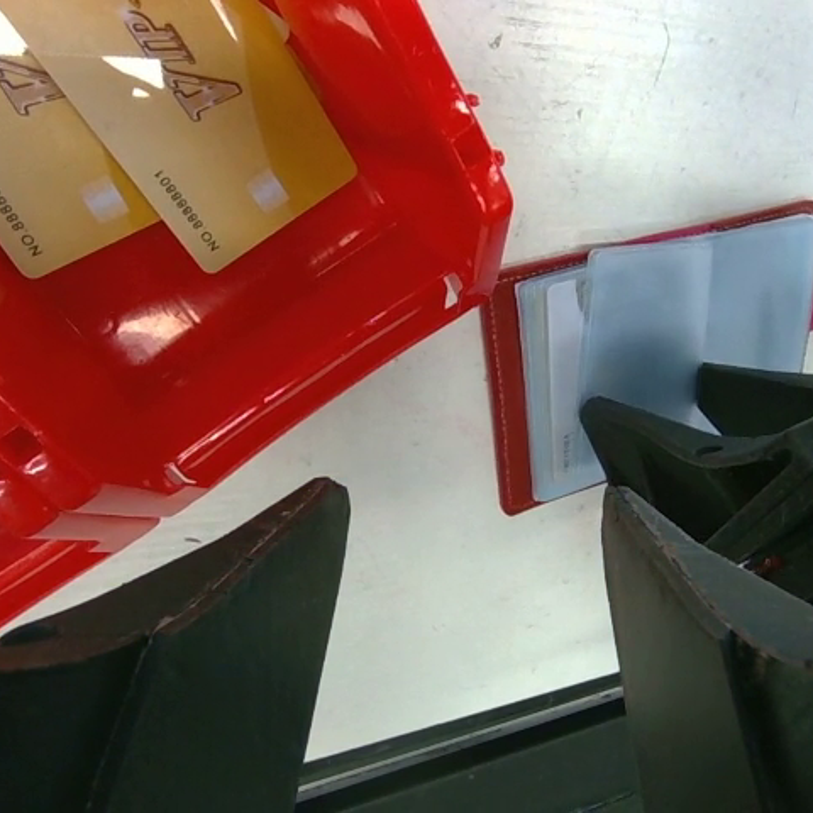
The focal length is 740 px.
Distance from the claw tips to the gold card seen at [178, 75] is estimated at 135 mm.
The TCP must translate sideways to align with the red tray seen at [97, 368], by 110 mm left.
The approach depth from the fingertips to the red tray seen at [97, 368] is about 60 mm.
